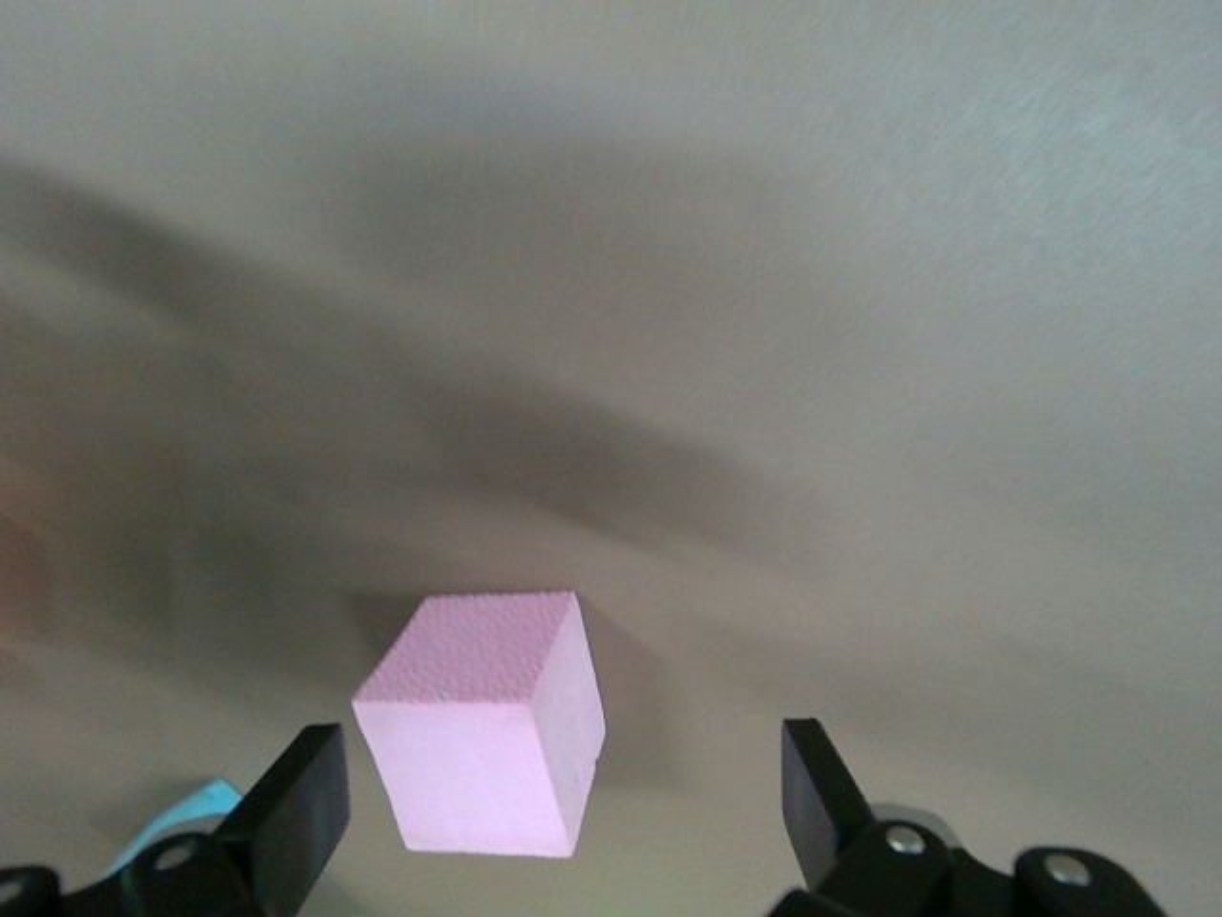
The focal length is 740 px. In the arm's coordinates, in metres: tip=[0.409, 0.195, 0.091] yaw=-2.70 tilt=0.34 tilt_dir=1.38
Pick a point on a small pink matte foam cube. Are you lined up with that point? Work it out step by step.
Small pink matte foam cube: at (482, 707)
Going straight down, the gripper lands at: (639, 531)
Offset right in the picture ≈ -0.038 m
Offset up in the picture ≈ -0.033 m
Picture right, in the arm's axes = (cos(yaw), sin(yaw)) = (cos(-2.70), sin(-2.70)) = (-0.904, -0.427)
Picture up, in the arm's axes = (-sin(yaw), cos(yaw)) = (0.427, -0.904)
Move = offset right * picture right + offset up * picture up = -0.038 * (-0.904, -0.427) + (-0.033) * (0.427, -0.904) = (0.020, 0.046) m
Goal = tip + move = (0.409, 0.195) + (0.020, 0.046) = (0.429, 0.241) m
Length of the move = sqrt(0.020^2 + 0.046^2) = 0.050 m
Lined up (within 0.02 m)? 0.050 >= 0.02, so no
